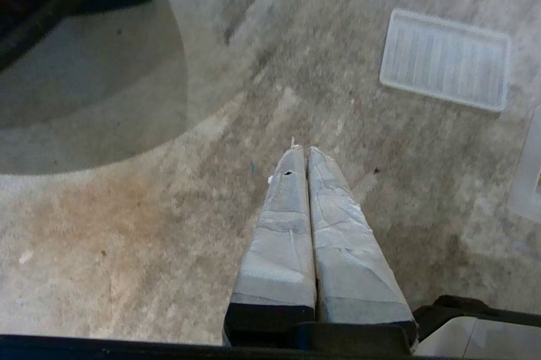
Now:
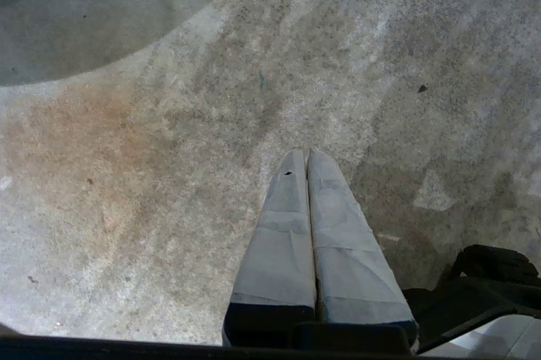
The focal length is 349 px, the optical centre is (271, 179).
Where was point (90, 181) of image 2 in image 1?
[103, 252]
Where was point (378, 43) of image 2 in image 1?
[339, 139]
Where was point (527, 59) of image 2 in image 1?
[449, 149]
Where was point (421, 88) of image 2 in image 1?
[375, 170]
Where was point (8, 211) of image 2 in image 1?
[23, 283]
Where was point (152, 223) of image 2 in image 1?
[155, 290]
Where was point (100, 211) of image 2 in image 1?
[109, 281]
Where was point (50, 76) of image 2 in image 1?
[84, 166]
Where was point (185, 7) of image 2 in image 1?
[195, 116]
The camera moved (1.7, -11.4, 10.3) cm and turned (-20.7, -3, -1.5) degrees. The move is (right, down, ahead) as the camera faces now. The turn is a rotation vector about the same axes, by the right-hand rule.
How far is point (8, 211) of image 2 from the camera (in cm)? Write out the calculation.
Match in image 1: (23, 283)
Lens distortion: small
Without the rotation = (23, 283) rotated by (20.7, 3, 1.5) degrees = (57, 147)
Disparity in y = 147 - 211 = -64 px
Pixels from centre = 147 - 179 = -32 px
Depth = (focal length * move down - pixels from centre * move ahead) / disparity = (349 * (-11.4) - (-32) * 10.3) / (-64) = (-3978.6 - (-329.6)) / (-64) = -3649 / (-64) = 57.0 cm
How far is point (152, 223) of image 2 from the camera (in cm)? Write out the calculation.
Match in image 1: (155, 290)
Lens distortion: small
Without the rotation = (155, 290) rotated by (20.7, 3, 1.5) degrees = (179, 157)
Disparity in y = 157 - 223 = -66 px
Pixels from centre = 157 - 179 = -22 px
Depth = (focal length * move down - pixels from centre * move ahead) / disparity = (349 * (-11.4) - (-22) * 10.3) / (-66) = (-3978.6 - (-226.6)) / (-66) = -3752 / (-66) = 56.8 cm
